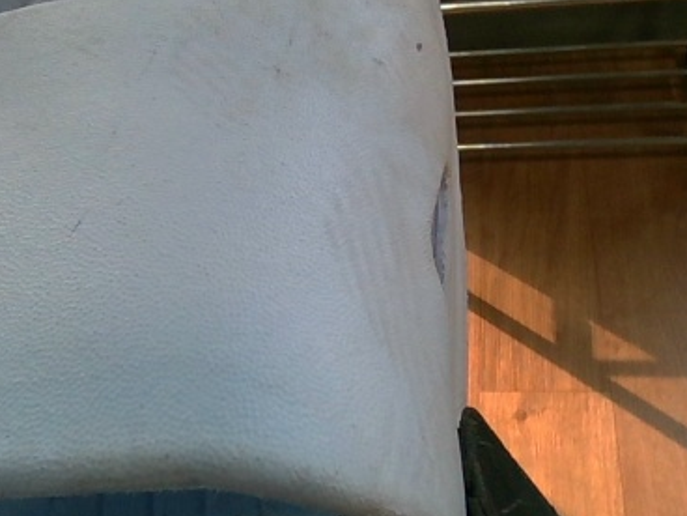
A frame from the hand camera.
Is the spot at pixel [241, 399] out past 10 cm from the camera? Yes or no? no
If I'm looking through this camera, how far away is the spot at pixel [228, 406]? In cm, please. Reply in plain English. The distance from the camera to the spot at pixel [228, 406] is 6.6 cm.
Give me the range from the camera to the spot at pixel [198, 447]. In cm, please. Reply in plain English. Relative to the camera, the spot at pixel [198, 447] sits at a depth of 6.4 cm.
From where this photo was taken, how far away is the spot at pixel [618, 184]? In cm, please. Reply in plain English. Seen from the camera, the spot at pixel [618, 184] lies at a depth of 74.4 cm.
